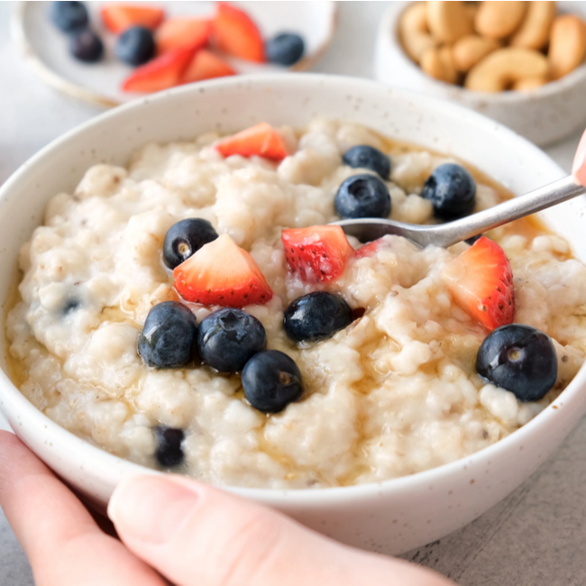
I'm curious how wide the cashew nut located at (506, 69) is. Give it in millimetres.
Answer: roughly 13 mm
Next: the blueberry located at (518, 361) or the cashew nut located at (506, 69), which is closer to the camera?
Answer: the blueberry
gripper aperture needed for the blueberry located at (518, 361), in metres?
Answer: roughly 0.016 m
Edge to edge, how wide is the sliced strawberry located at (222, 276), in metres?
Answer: roughly 0.019 m
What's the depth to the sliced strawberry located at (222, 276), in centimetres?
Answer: roughly 21.1 cm
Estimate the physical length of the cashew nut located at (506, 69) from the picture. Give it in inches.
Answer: roughly 1.0 in
